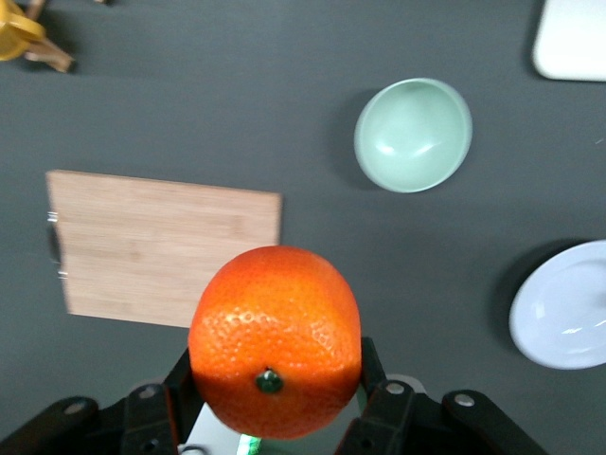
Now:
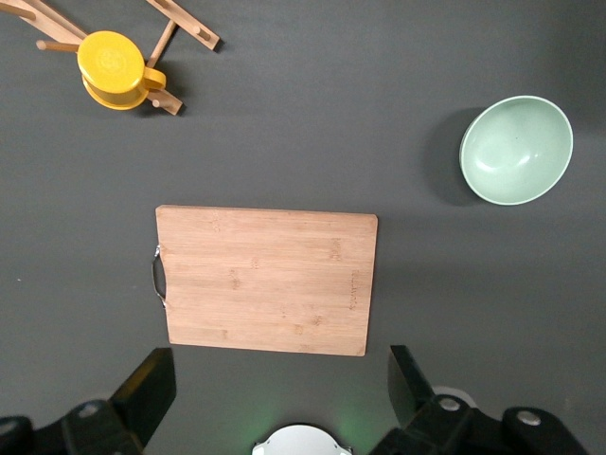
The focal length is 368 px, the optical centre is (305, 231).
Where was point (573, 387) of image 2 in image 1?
[469, 371]
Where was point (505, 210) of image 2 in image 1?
[409, 197]
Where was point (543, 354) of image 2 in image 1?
[443, 340]
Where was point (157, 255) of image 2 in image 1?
[51, 222]
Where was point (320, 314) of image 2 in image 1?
hidden
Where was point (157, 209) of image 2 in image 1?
[49, 174]
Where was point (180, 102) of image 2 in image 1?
[69, 58]
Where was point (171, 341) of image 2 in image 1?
[72, 312]
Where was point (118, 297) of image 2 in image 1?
[13, 264]
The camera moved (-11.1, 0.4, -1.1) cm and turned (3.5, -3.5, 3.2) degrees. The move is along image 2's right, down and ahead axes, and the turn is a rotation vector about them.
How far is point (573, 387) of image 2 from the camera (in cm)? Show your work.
Match in image 1: (469, 371)
Lens distortion: small
With the camera's turn undone = (469, 371) rotated by (-3.5, 3.5, -3.2) degrees = (510, 392)
Shift in x = 510 − 573 = -63 px
Pixels from centre = 510 − 305 = 205 px
Depth = (focal length × move right − pixels from centre × move ahead) ÷ shift = (368 × (-11.1) − 205 × (-1.1)) ÷ (-63) = (-4084.8 − (-225.5)) ÷ (-63) = -3859.3 ÷ (-63) = 61.3 cm
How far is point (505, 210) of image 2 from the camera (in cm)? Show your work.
Match in image 1: (409, 197)
Lens distortion: small
With the camera's turn undone = (409, 197) rotated by (-3.5, 3.5, -3.2) degrees = (432, 213)
Shift in x = 432 − 505 = -73 px
Pixels from centre = 432 − 305 = 127 px
Depth = (focal length × move right − pixels from centre × move ahead) ÷ shift = (368 × (-11.1) − 127 × (-1.1)) ÷ (-73) = (-4084.8 − (-139.7)) ÷ (-73) = -3945.1 ÷ (-73) = 54.0 cm
